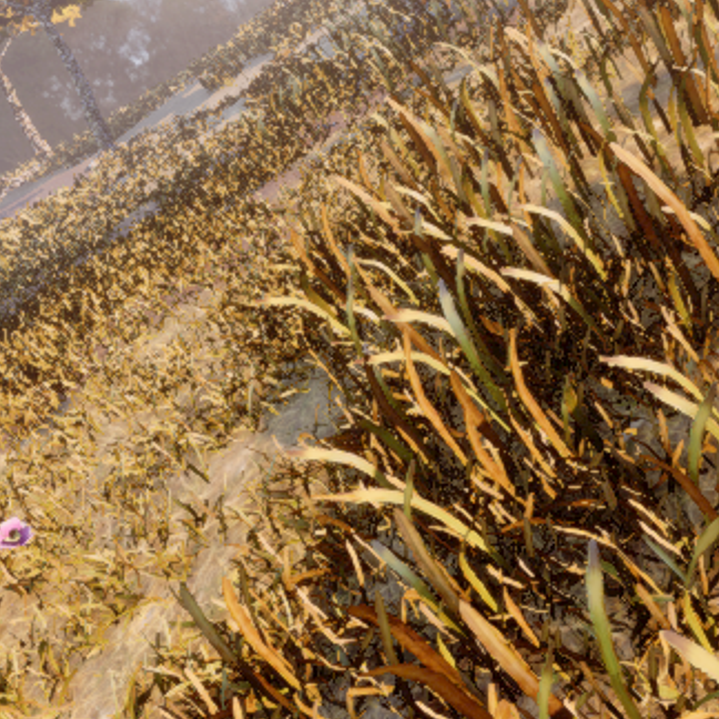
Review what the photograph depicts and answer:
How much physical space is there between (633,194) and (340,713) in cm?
325

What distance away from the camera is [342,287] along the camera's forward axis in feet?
23.7

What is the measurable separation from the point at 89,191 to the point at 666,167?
25468 millimetres

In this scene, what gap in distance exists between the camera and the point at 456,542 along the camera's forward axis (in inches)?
146

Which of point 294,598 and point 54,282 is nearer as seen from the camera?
point 294,598

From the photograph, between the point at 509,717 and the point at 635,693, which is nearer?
the point at 509,717

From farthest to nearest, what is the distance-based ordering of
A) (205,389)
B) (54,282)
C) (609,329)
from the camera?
(54,282) > (205,389) > (609,329)

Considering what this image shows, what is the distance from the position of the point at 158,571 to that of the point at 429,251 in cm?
318

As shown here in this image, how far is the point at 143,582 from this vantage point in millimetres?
5956

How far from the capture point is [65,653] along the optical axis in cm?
583

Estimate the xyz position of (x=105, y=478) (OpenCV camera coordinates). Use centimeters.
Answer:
(-247, 112, 792)

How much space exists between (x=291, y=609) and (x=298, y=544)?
0.86m

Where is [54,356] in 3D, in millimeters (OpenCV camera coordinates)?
(-4344, -158, 11400)

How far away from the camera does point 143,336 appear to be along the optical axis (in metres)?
10.4

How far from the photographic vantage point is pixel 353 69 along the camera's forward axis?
16.8 m

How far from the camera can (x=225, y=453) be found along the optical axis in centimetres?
671

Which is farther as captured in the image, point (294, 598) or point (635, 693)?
point (294, 598)

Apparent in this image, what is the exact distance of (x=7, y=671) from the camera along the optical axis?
5762mm

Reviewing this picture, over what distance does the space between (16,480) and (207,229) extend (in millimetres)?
5370

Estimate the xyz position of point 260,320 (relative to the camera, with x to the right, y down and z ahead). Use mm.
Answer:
(-987, -463, 7827)

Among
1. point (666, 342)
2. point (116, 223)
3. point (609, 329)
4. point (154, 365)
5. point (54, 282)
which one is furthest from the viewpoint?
point (116, 223)

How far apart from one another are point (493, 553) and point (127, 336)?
7.78 metres

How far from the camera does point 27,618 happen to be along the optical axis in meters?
6.21
